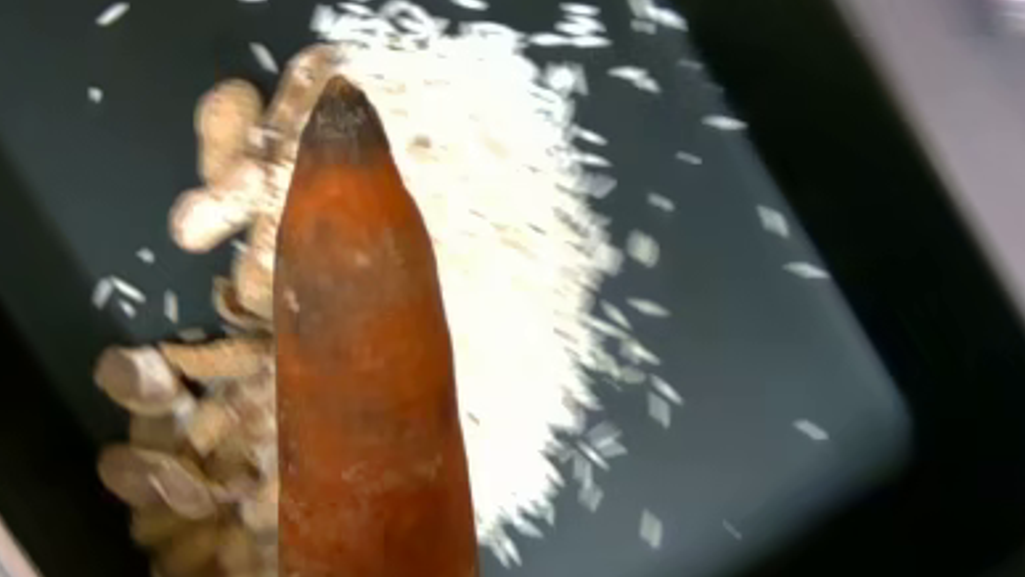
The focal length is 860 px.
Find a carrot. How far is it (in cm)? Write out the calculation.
Pixel: (374, 498)
Endpoints: (282, 453), (462, 445)
Size in pixels = sqrt((462 - 282)^2 + (453 - 445)^2) = 180 px
Physical size ≈ 1.8 cm
Distance from the camera = focal length * physical size / size in pixels = 860 * 1.8 / 180 = 8.6 cm
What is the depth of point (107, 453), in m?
0.191
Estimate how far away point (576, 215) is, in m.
0.200
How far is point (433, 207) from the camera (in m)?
0.198
